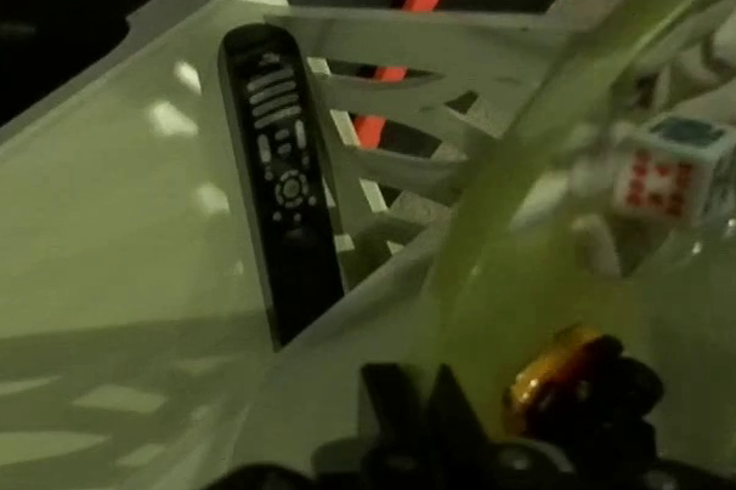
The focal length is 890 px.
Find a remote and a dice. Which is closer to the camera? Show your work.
Remote: at (278, 146), depth ~ 58.6 cm
Dice: at (673, 184), depth ~ 16.6 cm
Compare the depths: 16.6 < 58.6
Answer: dice
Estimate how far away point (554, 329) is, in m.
0.179
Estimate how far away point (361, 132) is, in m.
0.653
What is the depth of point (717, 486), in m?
0.119
